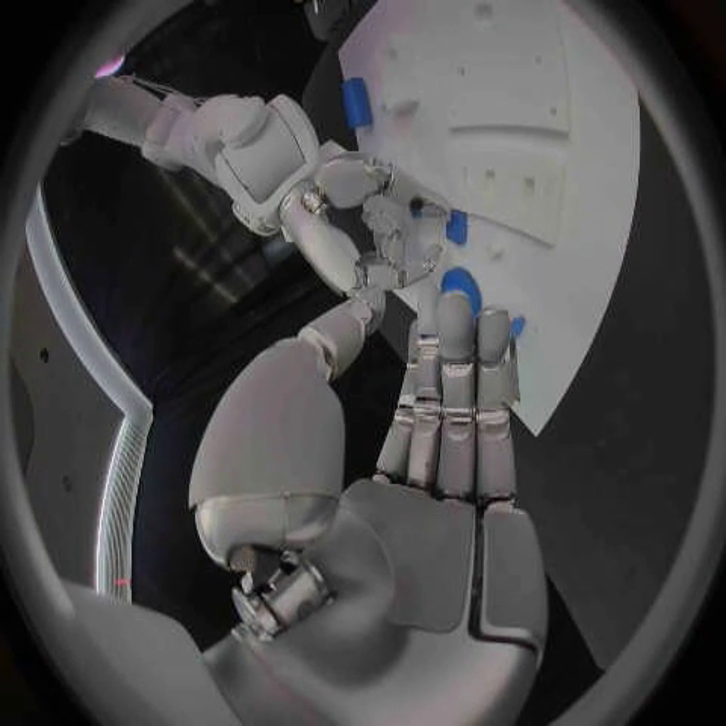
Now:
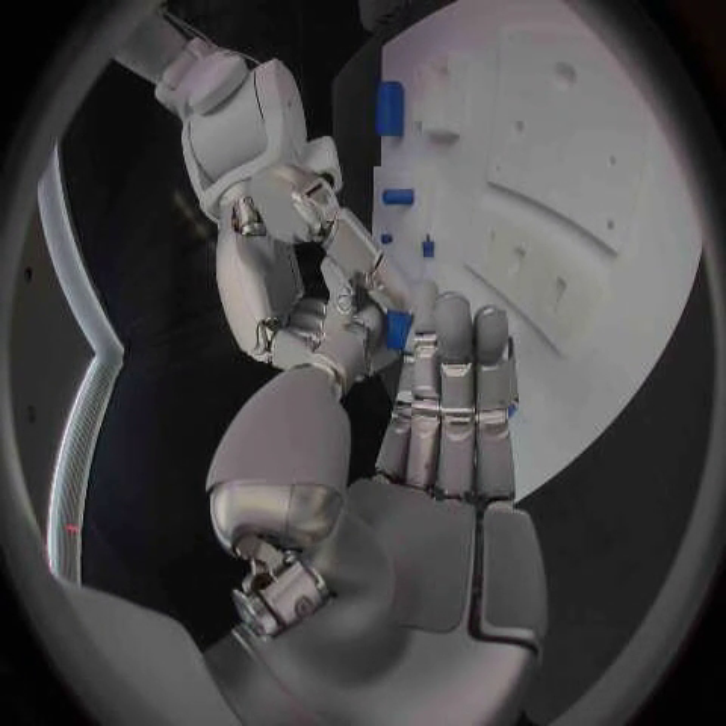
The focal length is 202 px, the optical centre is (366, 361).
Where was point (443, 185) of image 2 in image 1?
[415, 148]
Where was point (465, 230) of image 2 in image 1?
[441, 178]
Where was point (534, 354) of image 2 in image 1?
[526, 259]
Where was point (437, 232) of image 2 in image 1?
[420, 191]
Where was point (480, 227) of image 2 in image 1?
[452, 170]
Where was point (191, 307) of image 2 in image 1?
[209, 348]
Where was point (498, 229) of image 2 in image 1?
[467, 164]
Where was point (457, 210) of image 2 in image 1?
[431, 165]
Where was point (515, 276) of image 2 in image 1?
[490, 196]
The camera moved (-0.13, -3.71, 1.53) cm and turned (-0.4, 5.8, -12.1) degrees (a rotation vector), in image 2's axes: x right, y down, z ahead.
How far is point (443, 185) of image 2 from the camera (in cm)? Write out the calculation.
Same point in image 1: (415, 148)
Lens distortion: too large to triangulate
Depth by eye ≈ 17.0 cm
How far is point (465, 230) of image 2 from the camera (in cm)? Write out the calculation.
Same point in image 1: (441, 178)
Lens distortion: too large to triangulate
Depth by eye ≈ 16.3 cm
